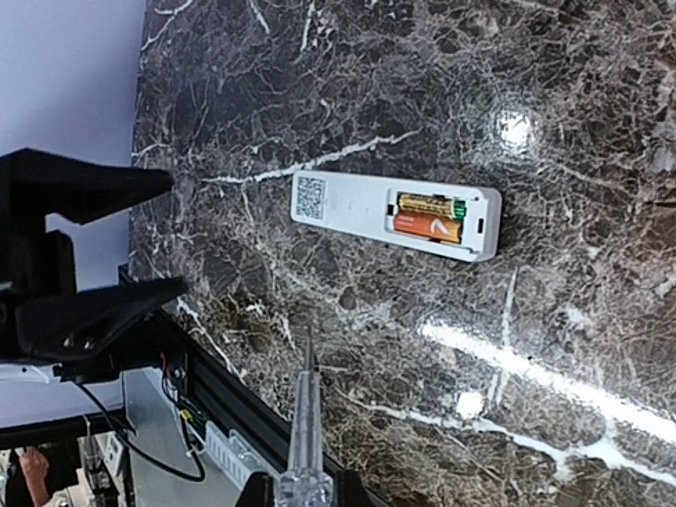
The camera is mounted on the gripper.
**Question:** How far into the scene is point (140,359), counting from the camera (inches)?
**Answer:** About 21.6 in.

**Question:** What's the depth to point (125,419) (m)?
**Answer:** About 0.782 m.

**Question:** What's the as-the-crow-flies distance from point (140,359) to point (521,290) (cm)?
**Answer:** About 48.2 cm.

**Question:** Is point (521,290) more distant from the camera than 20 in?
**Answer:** Nope.

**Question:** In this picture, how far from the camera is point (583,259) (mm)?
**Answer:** About 196 mm.

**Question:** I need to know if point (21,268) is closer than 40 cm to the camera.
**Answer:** Yep.

